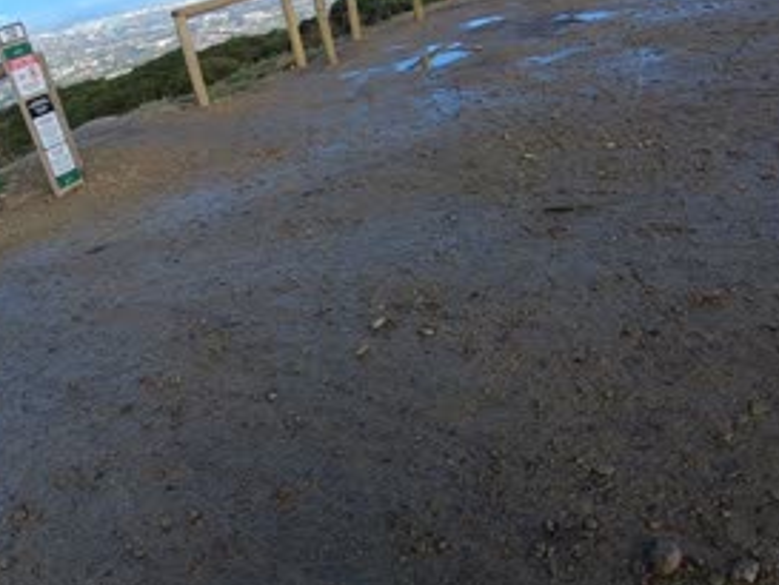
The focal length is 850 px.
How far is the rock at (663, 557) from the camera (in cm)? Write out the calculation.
Edge pixels: (662, 537), (662, 578)
Physical size ~ 11.3 cm
Size in pixels = 578 - 537 = 41 px
Depth = focal length * physical size / size in pixels = 850 * 11.3 / 41 = 234.3 cm
